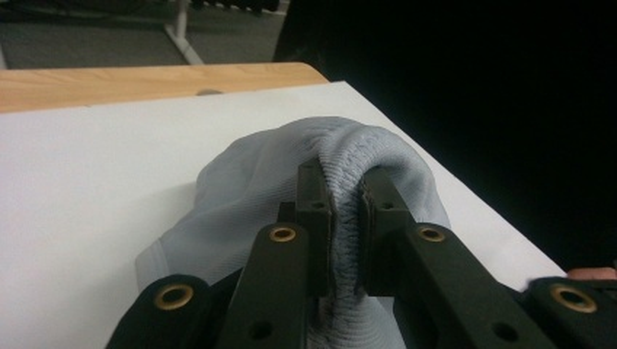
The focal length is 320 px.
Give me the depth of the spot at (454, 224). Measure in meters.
Around 0.391 metres.
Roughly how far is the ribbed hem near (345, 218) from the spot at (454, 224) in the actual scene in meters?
Around 0.349 metres.
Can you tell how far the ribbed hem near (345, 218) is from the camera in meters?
Around 0.091 metres.
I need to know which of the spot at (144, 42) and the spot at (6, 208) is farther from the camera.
The spot at (144, 42).
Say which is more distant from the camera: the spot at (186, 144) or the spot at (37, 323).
The spot at (186, 144).
